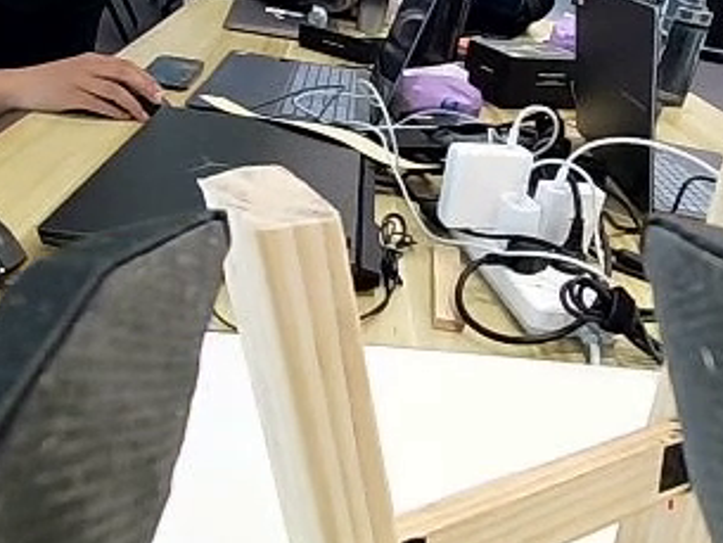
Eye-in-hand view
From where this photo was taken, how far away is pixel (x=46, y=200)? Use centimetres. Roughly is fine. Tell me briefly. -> Pixel (x=46, y=200) sits 65cm from the camera.
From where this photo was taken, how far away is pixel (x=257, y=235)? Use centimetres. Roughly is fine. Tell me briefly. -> Pixel (x=257, y=235) sits 11cm from the camera.
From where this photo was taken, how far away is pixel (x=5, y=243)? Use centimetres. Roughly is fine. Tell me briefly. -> Pixel (x=5, y=243) sits 54cm from the camera.
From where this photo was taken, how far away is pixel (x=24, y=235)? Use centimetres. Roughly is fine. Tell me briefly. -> Pixel (x=24, y=235) sits 59cm from the camera.
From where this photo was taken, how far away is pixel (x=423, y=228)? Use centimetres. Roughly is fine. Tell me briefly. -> Pixel (x=423, y=228) sits 70cm from the camera.
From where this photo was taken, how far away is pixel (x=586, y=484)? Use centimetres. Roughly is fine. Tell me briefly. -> Pixel (x=586, y=484) sits 19cm from the camera.
